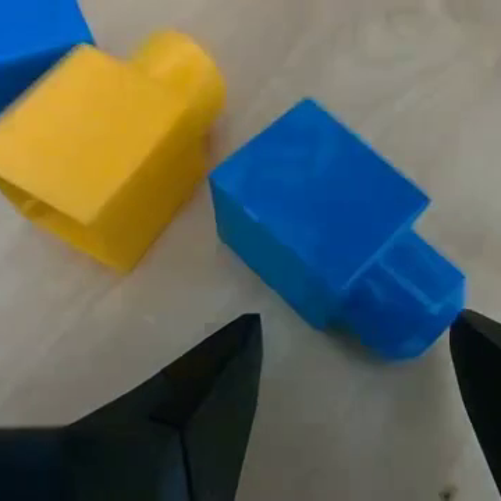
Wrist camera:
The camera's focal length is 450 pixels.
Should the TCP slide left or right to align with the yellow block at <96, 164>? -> Left.
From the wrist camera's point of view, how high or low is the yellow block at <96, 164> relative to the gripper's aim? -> 4.0 centimeters up.
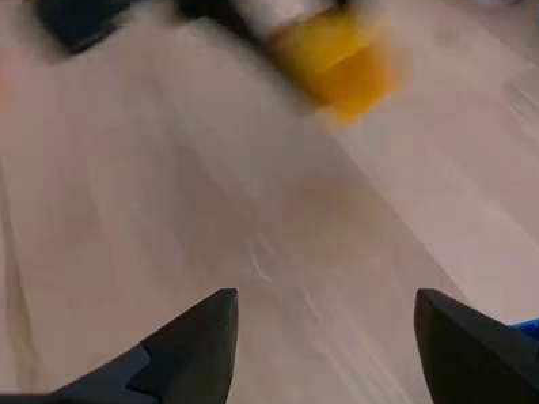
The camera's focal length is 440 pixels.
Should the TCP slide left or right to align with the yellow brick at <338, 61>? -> Right.
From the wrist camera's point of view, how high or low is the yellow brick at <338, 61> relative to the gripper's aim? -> 5.6 centimeters up.
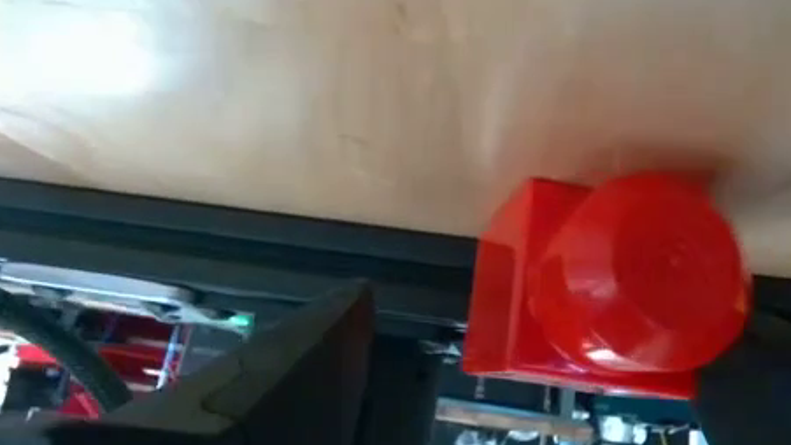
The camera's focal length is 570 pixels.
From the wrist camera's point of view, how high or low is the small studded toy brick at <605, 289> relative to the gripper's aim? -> 2.2 centimeters up.
